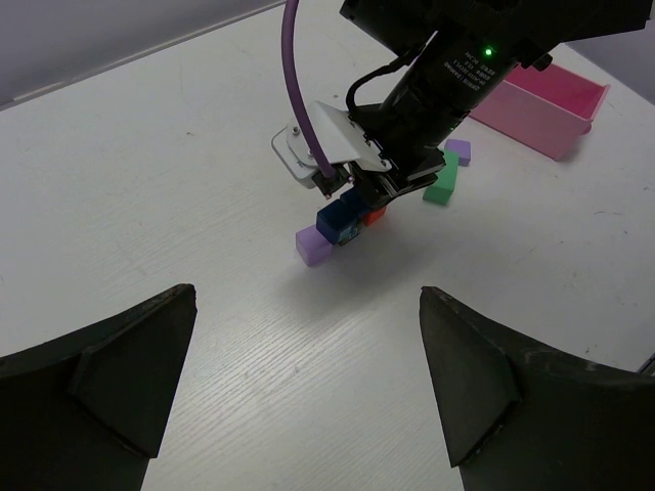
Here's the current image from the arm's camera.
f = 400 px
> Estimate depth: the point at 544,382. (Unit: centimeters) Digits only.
6.5
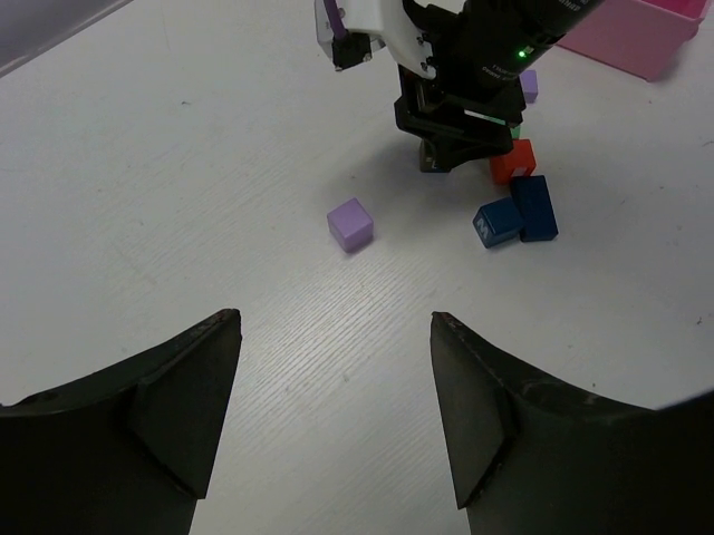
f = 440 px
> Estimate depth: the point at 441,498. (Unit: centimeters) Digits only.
32.9
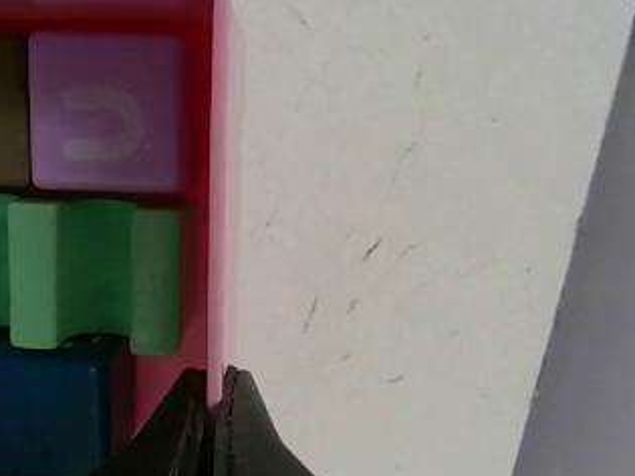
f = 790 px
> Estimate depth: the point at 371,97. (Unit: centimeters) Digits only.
33.1
